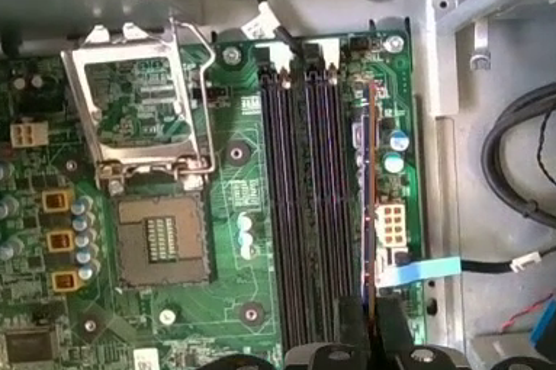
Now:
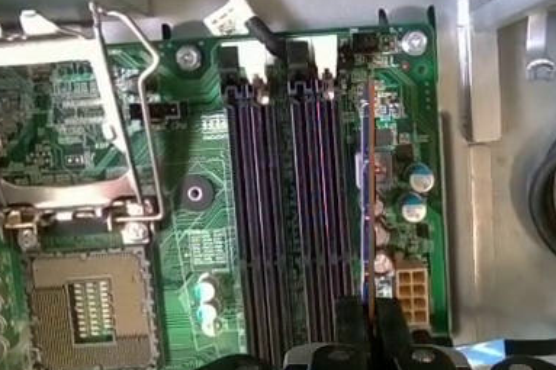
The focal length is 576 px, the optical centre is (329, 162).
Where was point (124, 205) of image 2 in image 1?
[185, 161]
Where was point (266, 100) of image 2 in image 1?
[288, 85]
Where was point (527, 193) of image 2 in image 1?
[480, 153]
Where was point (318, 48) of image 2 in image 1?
[326, 48]
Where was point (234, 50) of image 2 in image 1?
[266, 49]
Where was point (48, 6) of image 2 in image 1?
[141, 20]
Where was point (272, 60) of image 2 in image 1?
[292, 56]
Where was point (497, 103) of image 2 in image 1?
[455, 87]
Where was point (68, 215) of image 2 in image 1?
[147, 168]
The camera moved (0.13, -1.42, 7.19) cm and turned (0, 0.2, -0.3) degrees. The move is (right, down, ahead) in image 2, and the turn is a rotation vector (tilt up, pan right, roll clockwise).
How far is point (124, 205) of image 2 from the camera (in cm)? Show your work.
Match in image 1: (185, 161)
Lens distortion: small
Corrected for the turn = (185, 161) rotated by (0, -0.2, 0.3) degrees = (183, 160)
Parallax in x = 183 - 124 = 59 px
Pixels from centre = 183 - 329 = -146 px
Depth = (focal length * move right - pixels from centre * move ahead) / parallax = (576 * 0.13 - (-146) * 7.19) / 59 = (74.88 - (-1049.74)) / 59 = 1124.62 / 59 = 19.1 cm
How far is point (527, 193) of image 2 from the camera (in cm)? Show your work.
Match in image 1: (480, 153)
Lens distortion: small
Corrected for the turn = (480, 153) rotated by (0, -0.2, 0.3) degrees = (478, 154)
Parallax in x = 478 - 527 = -49 px
Pixels from centre = 478 - 329 = 149 px
Depth = (focal length * move right - pixels from centre * move ahead) / parallax = (576 * 0.13 - 149 * 7.19) / (-49) = (74.88 - 1071.31) / (-49) = -996.43 / (-49) = 20.3 cm
